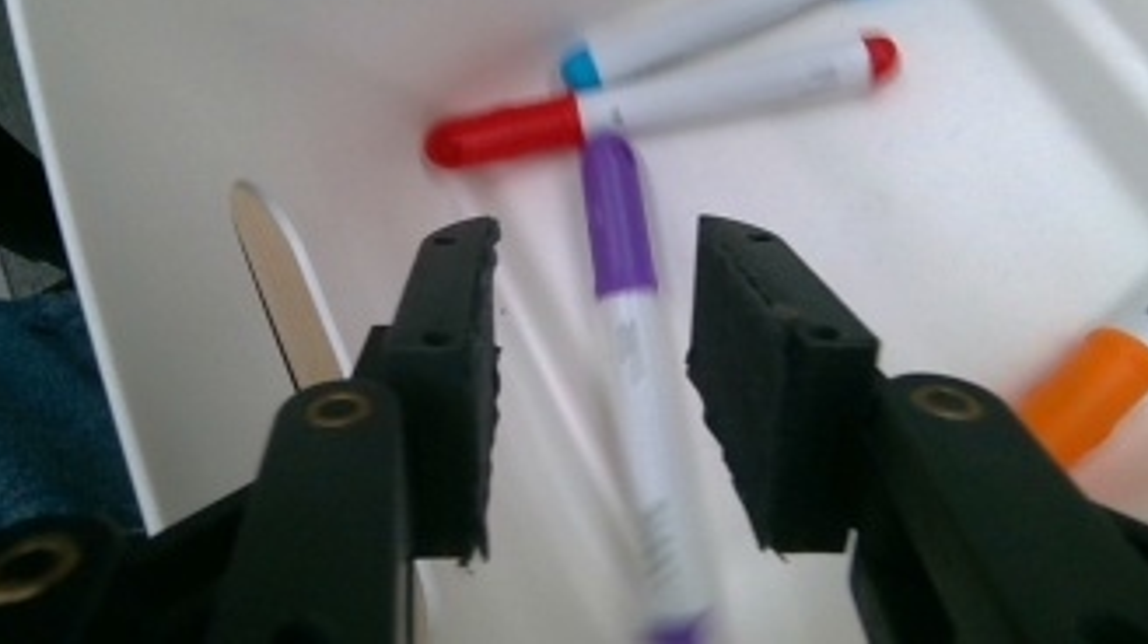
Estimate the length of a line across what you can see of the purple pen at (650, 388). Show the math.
True size: about 1.5 cm
Edge pixels: (618, 393), (673, 385)
Apparent size = sqrt((673 - 618)^2 + (393 - 385)^2) = 56 px
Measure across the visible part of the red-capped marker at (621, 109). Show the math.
True size: about 13.3 cm
Edge pixels: (424, 146), (896, 58)
Apparent size = sqrt((896 - 424)^2 + (146 - 58)^2) = 480 px
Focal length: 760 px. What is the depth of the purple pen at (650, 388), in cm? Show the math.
Depth = focal length * true size / apparent size = 760 * 1.5 / 56 = 20.4 cm
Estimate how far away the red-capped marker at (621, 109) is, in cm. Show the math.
Depth = focal length * true size / apparent size = 760 * 13.3 / 480 = 21.1 cm
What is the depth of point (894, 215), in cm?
20.7
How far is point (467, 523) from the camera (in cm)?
7.6
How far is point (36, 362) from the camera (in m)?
0.258
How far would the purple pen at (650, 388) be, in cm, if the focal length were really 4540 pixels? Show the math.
Depth = focal length * true size / apparent size = 4540 * 1.5 / 56 = 121.6 cm
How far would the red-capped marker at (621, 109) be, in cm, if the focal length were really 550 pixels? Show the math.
Depth = focal length * true size / apparent size = 550 * 13.3 / 480 = 15.2 cm
